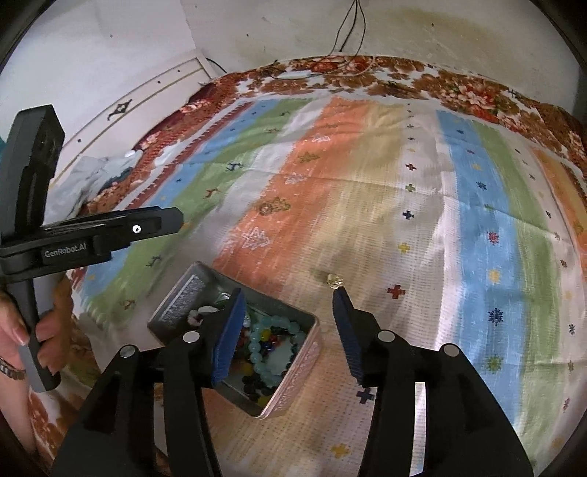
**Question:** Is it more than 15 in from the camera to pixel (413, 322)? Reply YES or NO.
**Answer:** NO.

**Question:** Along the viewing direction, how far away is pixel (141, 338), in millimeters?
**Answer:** Roughly 228 mm.

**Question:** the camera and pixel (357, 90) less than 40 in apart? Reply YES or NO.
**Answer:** YES.

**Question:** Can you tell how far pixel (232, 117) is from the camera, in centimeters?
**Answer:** Roughly 63.1 cm.

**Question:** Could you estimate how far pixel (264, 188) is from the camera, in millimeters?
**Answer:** Roughly 370 mm.

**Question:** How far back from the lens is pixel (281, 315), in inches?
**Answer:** Roughly 7.9 in.

